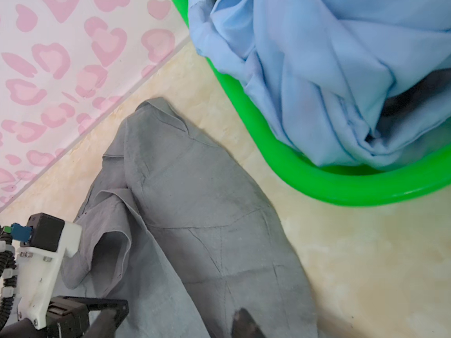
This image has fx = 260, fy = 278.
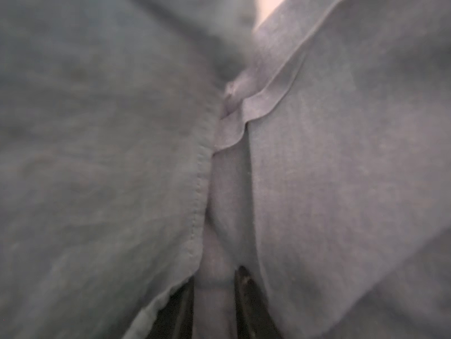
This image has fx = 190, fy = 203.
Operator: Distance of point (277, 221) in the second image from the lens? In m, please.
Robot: 0.085 m, roughly.
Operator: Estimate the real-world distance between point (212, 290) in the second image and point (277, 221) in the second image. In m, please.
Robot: The distance is about 0.050 m.
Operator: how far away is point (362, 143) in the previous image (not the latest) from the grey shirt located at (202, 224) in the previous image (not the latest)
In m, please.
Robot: approx 0.194 m
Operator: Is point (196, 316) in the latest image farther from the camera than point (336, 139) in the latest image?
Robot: Yes.
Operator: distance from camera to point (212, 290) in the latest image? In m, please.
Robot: Roughly 0.099 m from the viewpoint.
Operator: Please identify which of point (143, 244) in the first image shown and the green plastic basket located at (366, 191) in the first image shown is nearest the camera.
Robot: The nearer one is the green plastic basket located at (366, 191) in the first image shown.
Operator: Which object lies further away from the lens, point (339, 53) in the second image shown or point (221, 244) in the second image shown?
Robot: Probably point (221, 244) in the second image shown.
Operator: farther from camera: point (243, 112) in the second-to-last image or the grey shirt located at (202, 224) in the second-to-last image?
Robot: The more distant is the grey shirt located at (202, 224) in the second-to-last image.
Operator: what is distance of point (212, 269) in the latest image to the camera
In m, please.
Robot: Looks like 0.100 m.
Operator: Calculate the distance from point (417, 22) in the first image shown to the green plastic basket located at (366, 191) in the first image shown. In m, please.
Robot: roughly 0.080 m
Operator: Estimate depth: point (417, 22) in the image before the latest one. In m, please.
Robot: 0.146 m, roughly.
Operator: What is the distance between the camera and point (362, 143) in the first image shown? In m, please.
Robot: Point (362, 143) in the first image shown sits about 0.174 m away.
